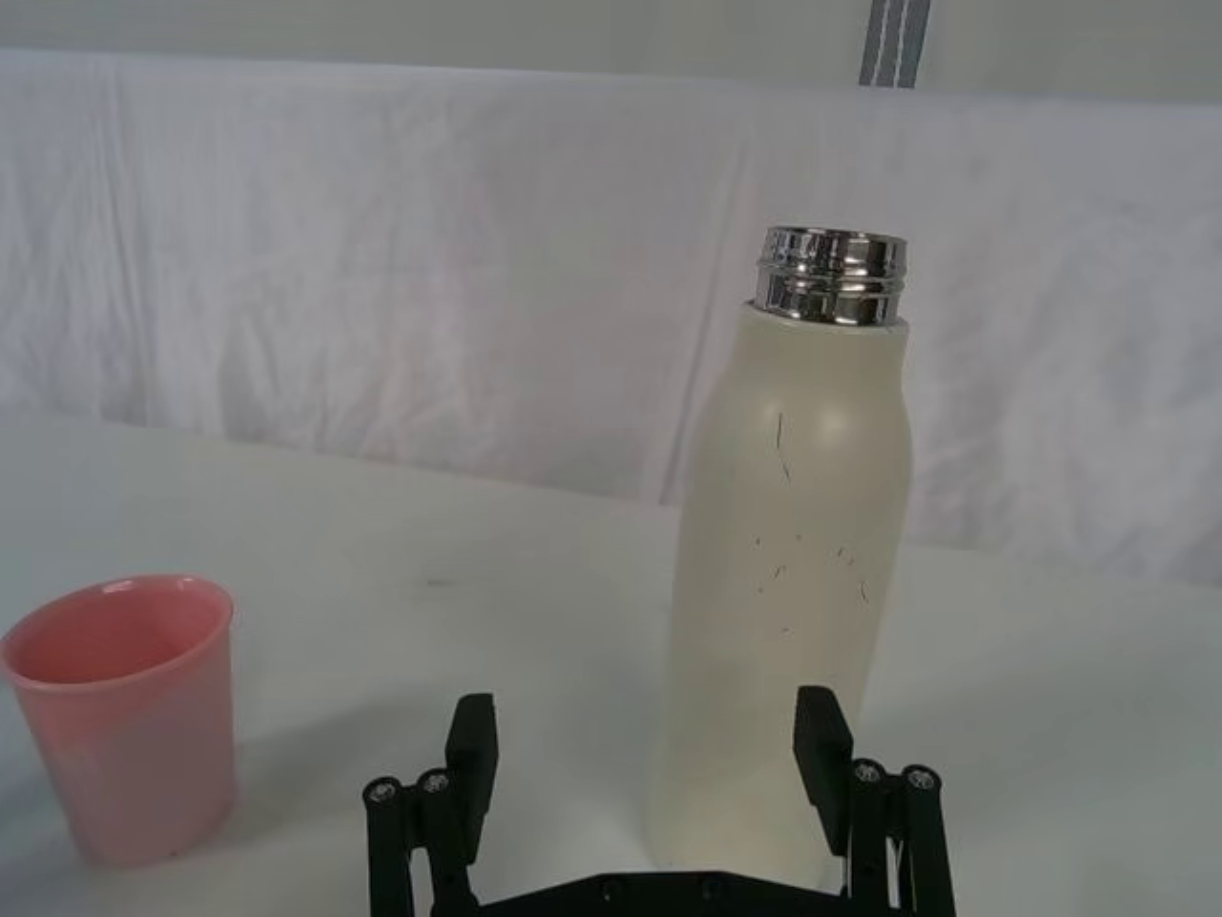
### Jaw opening for the cup lid in cm? Answer in JSON.
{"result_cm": 2.4}

### Figure out the length of the cup lid. I need it in cm. Answer in JSON.
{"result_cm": 3.7}

### What's the camera depth reading for the thermos in cm? Answer in JSON.
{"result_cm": 20.8}

### Please estimate how far the thermos near x=783, y=595 lies from the cup lid near x=833, y=277. I need it in cm. Answer in JSON.
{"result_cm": 8.6}

